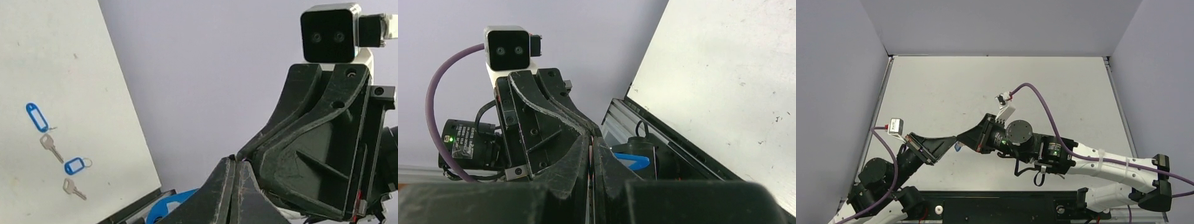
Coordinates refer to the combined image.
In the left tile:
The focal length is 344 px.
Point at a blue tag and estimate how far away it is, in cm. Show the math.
Location: (36, 116)
Endpoints: (28, 103), (46, 131)
Apparent size = sqrt((46 - 28)^2 + (131 - 103)^2) = 33 px
Actual size: about 5.0 cm
Distance from the camera = focal length * actual size / apparent size = 344 * 5.0 / 33 = 52.1 cm
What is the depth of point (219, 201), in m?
0.096
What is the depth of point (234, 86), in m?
0.877
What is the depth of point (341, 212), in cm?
19.7
